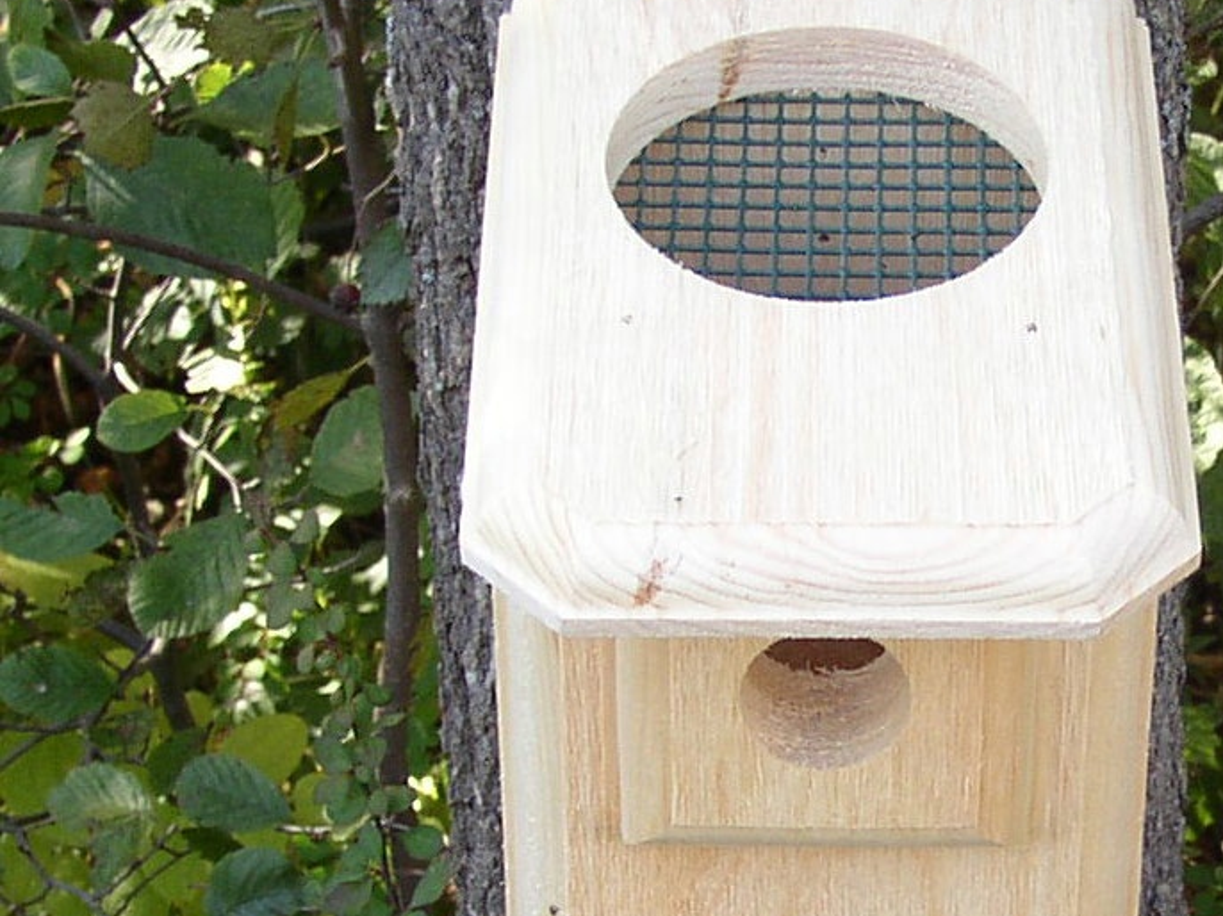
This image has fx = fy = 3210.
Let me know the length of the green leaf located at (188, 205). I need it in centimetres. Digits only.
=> 6.7
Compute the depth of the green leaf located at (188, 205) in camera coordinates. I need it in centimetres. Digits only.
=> 109.3
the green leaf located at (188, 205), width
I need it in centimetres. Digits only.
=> 4.7
